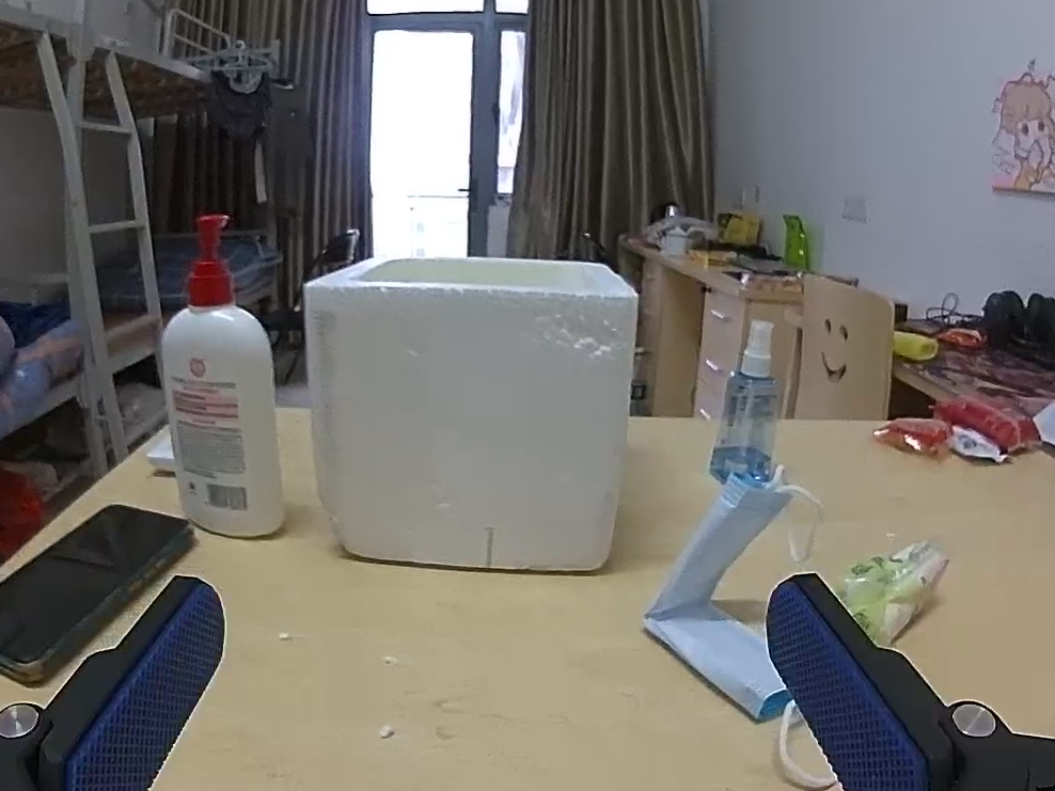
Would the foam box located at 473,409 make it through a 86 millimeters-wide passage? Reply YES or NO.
NO.
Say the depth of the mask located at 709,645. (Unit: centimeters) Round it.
About 28 centimeters.
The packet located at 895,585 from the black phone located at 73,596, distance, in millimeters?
About 432 millimeters.
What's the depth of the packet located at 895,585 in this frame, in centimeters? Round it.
About 29 centimeters.
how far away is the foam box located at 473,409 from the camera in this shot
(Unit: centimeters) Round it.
About 33 centimeters.
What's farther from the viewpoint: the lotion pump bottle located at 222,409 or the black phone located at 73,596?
The lotion pump bottle.
